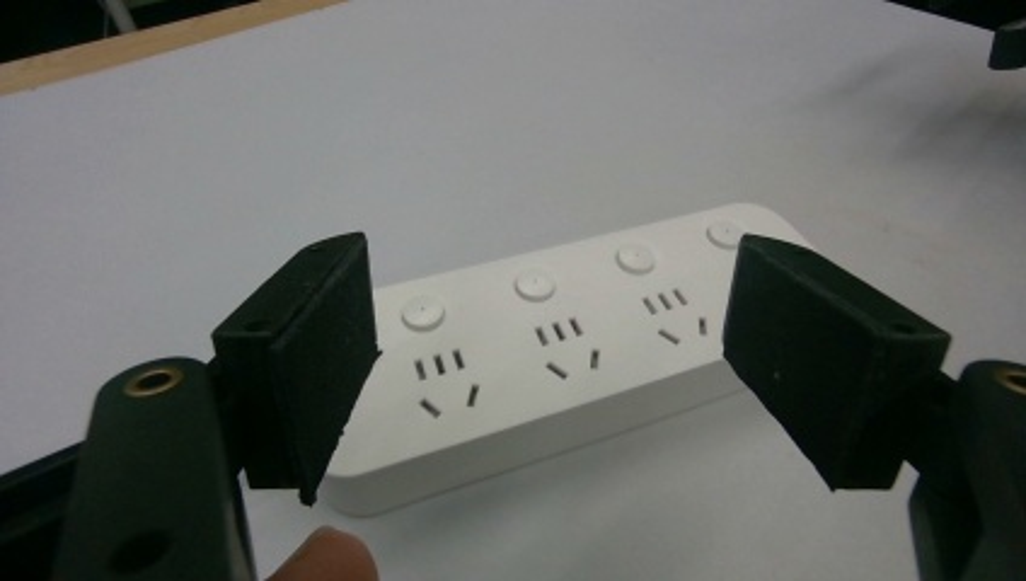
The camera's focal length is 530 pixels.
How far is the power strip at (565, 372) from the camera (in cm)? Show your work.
Real size: about 7.3 cm
Edges: (526, 255), (588, 442)
Apparent size = sqrt((588 - 526)^2 + (442 - 255)^2) = 197 px
Distance from the camera = focal length * real size / apparent size = 530 * 7.3 / 197 = 19.6 cm
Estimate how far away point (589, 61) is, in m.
0.38
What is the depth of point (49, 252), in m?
0.24
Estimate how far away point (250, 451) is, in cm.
7.7
